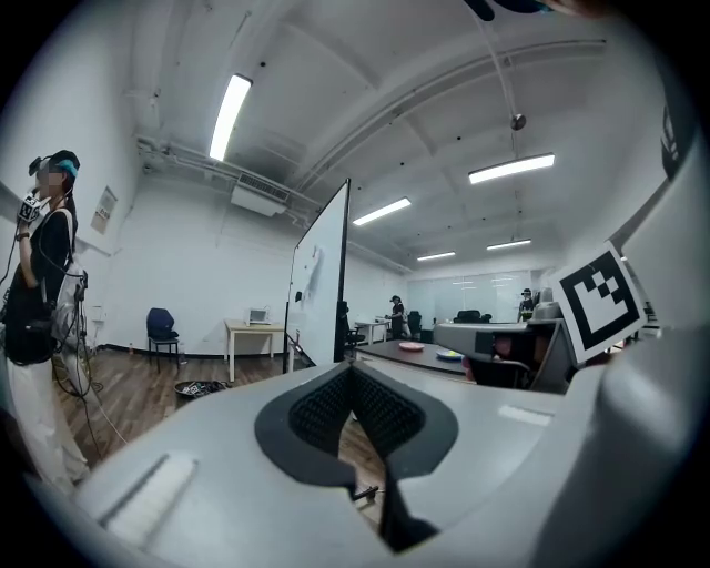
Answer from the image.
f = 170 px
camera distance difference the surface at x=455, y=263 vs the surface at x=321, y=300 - 4.57 m
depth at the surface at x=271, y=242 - 3.24 m
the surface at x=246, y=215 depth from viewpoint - 2.88 m
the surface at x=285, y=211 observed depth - 3.02 m
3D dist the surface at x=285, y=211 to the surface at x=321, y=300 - 2.92 m
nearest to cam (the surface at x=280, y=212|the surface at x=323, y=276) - the surface at x=323, y=276
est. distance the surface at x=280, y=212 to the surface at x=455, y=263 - 5.61 m
